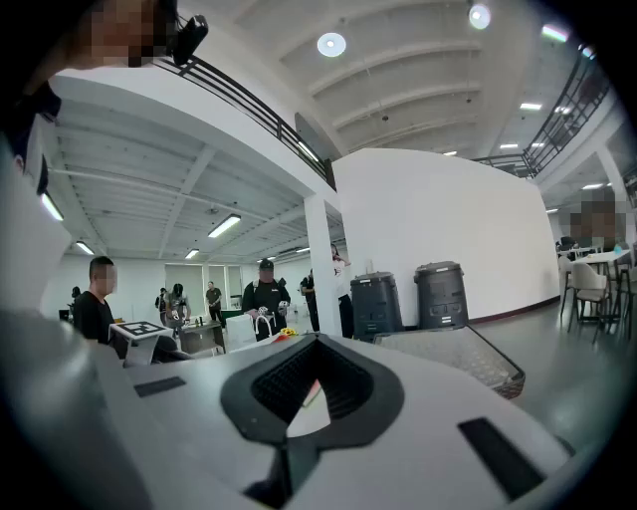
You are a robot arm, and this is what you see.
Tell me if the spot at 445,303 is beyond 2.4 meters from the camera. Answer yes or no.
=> no
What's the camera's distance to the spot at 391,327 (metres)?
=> 1.56 meters
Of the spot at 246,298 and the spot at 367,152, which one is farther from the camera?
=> the spot at 367,152
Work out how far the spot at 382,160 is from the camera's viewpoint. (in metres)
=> 2.41 meters
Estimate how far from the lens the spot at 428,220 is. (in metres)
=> 2.03 meters
